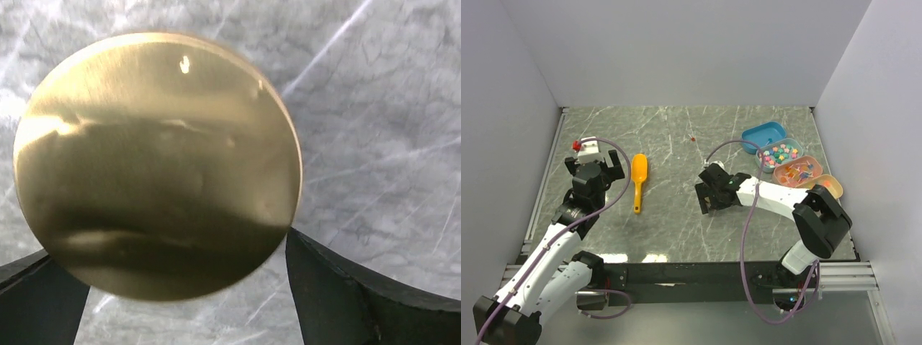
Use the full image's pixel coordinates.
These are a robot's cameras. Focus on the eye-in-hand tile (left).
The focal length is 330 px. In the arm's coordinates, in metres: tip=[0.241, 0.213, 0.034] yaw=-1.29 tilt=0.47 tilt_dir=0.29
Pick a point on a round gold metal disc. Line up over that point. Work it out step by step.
Round gold metal disc: at (158, 166)
Where the gripper would land: (189, 237)
Error right in the image: about -0.005 m
Error up in the image: about 0.048 m
Image right, in the arm's axes = (cos(yaw), sin(yaw)) = (cos(-1.29), sin(-1.29)) = (0.277, -0.961)
Image up, in the arm's axes = (-sin(yaw), cos(yaw)) = (0.961, 0.277)
Move = error right * image right + error up * image up = -0.005 * (0.277, -0.961) + 0.048 * (0.961, 0.277) = (0.045, 0.018) m
New position = tip + move = (0.241, 0.213) + (0.045, 0.018) = (0.286, 0.231) m
Length of the move = sqrt(0.045^2 + 0.018^2) = 0.048 m
Lined up to begin with (within 0.02 m)? 0.048 >= 0.02, so no
